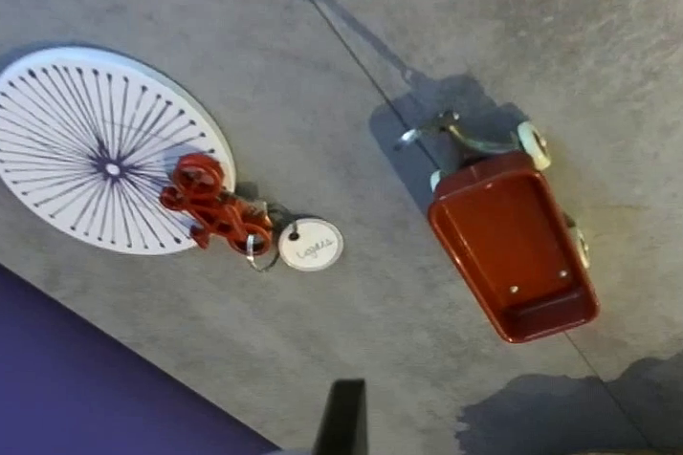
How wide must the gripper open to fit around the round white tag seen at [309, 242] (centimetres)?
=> roughly 3.1 centimetres
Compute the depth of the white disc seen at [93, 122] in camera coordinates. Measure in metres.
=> roughly 0.292 metres
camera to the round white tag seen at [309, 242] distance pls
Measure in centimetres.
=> roughly 34.6 centimetres
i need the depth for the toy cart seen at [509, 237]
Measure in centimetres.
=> roughly 31.6 centimetres
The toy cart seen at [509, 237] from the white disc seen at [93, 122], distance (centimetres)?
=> roughly 18.3 centimetres
